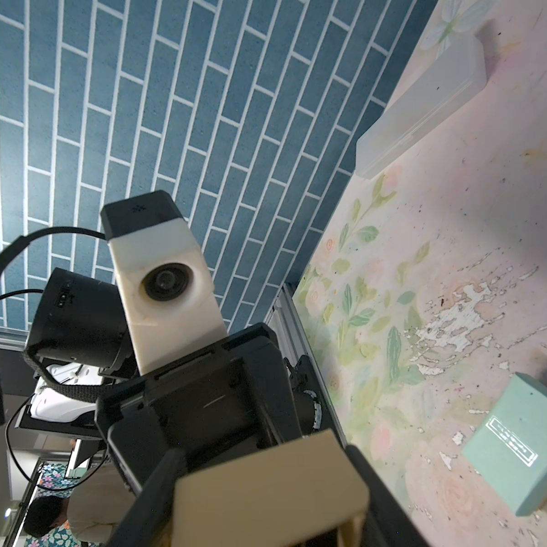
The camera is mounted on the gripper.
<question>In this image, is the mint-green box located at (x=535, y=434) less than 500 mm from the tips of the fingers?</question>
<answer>yes</answer>
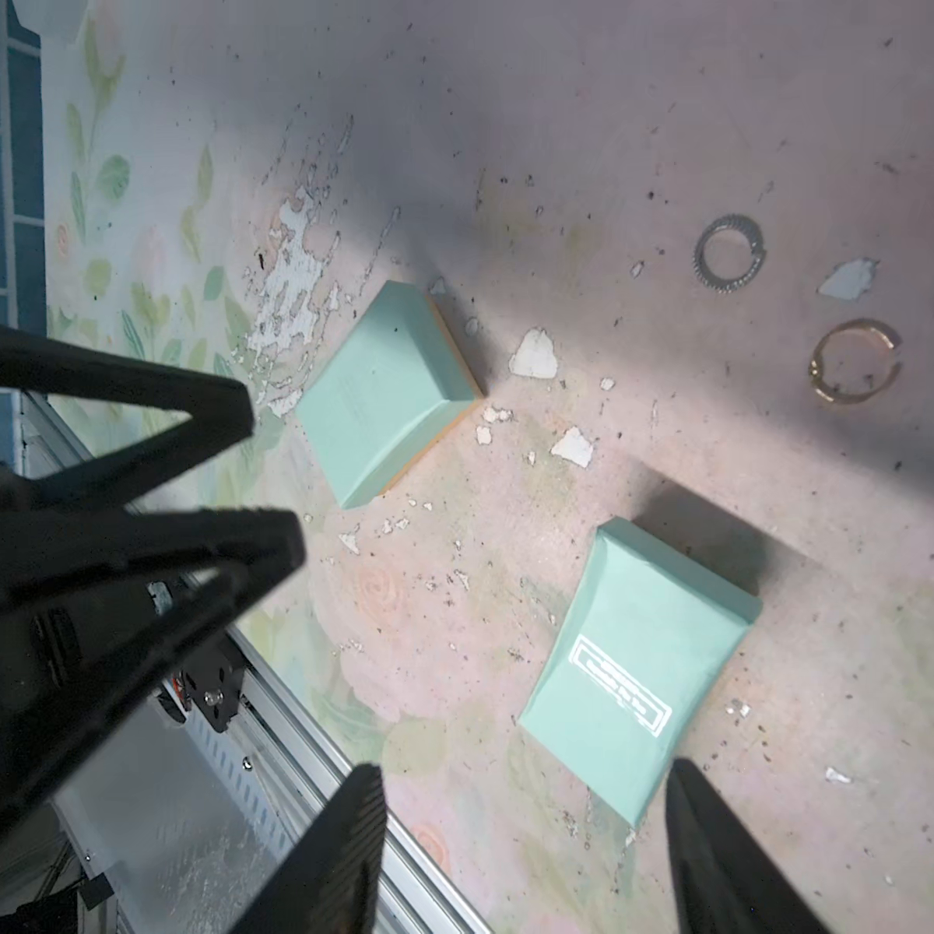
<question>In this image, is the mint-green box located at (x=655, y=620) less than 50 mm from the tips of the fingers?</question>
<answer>no</answer>
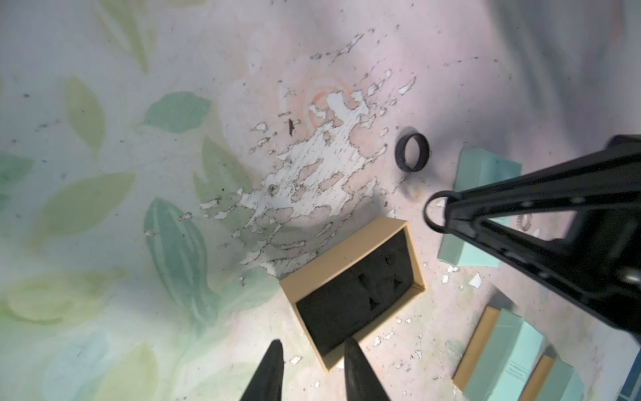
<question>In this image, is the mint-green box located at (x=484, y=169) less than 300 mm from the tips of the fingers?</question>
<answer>yes</answer>
